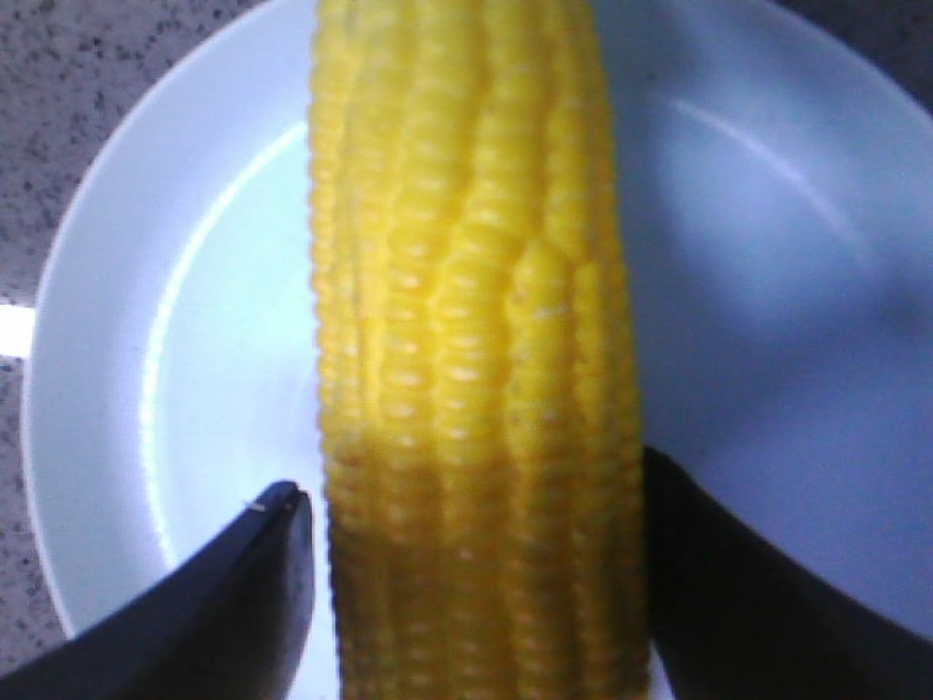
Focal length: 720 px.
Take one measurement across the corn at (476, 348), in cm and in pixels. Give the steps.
Physical size ~ 4.3 cm
Opposite edges: (319, 357), (632, 341)
Apparent size = sqrt((632 - 319)**2 + (357 - 341)**2) = 313 px
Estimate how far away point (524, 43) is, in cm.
8.9
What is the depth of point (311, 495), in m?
0.15
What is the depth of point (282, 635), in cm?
10.0
